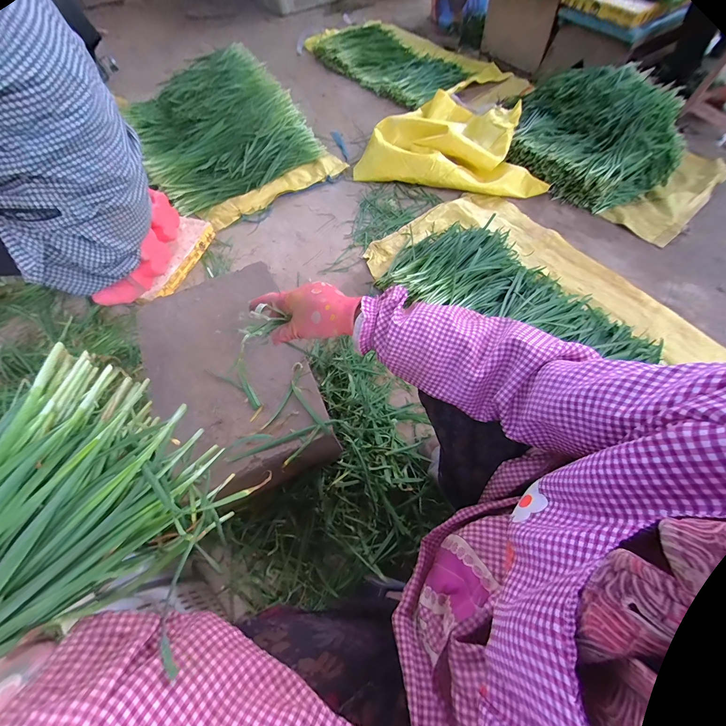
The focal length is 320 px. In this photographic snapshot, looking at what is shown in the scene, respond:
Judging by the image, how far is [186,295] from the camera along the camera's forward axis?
0.684 metres

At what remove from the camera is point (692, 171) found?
1.197 meters

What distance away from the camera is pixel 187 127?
1.148 meters

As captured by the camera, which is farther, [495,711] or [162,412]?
[162,412]

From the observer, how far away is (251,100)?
3.647 feet

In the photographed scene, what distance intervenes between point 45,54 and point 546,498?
0.950 m

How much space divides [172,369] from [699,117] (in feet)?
7.848

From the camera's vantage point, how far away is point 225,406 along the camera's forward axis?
0.569 m

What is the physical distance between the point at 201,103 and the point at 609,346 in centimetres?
147.7

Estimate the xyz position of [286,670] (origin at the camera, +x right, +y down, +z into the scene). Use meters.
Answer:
(-0.063, 0.256, 0.264)

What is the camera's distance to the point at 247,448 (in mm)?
540

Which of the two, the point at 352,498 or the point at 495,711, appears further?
the point at 352,498

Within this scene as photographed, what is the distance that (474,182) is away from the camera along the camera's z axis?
43.32 inches

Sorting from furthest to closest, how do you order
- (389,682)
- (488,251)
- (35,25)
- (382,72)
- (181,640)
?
(382,72) > (488,251) > (35,25) > (389,682) > (181,640)

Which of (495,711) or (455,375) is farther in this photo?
(455,375)

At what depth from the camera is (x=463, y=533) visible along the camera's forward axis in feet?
1.114

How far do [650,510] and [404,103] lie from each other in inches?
64.76

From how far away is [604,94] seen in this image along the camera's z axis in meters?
1.132

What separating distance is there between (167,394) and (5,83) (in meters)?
0.539

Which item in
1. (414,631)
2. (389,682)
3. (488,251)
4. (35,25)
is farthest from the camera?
(488,251)

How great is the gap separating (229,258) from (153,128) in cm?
69.5

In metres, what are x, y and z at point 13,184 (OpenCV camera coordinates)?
(-0.641, -0.328, 0.582)

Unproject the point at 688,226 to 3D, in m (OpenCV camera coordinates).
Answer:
(1.083, -0.455, 1.055)
